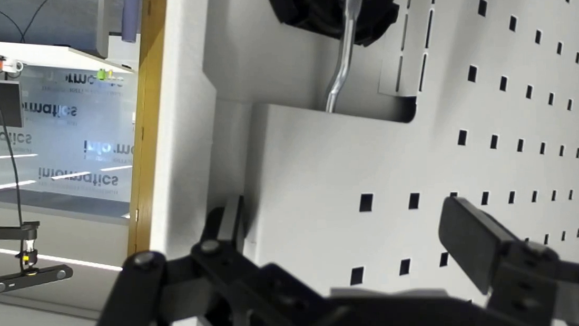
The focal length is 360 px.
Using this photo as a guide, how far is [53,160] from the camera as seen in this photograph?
3056 mm

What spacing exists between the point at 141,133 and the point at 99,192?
69.6 cm

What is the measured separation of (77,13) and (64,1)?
15.4 centimetres

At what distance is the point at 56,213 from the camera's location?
10.018 feet

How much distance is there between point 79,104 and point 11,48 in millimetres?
918

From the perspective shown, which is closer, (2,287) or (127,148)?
(2,287)

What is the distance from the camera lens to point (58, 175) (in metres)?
3.06

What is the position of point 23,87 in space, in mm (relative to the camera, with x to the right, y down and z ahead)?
(-2332, -665, 3048)

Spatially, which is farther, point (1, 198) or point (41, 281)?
point (1, 198)

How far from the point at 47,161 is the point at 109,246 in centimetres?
93.7

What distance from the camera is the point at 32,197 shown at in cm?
309.0

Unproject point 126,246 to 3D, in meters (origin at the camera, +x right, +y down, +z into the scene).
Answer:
(-1.391, 0.707, 2.997)

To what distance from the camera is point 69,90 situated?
9.914 ft

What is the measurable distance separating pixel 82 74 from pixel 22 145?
0.85 metres

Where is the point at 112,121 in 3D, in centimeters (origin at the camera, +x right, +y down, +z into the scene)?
(-150.9, -35.3, 299.6)

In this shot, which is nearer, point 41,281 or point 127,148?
point 41,281

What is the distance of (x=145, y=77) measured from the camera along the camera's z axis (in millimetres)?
2841

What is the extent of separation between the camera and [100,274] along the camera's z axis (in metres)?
3.03

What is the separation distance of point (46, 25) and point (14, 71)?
1.806ft

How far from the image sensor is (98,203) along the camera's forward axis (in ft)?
9.93

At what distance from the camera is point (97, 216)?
3031 mm
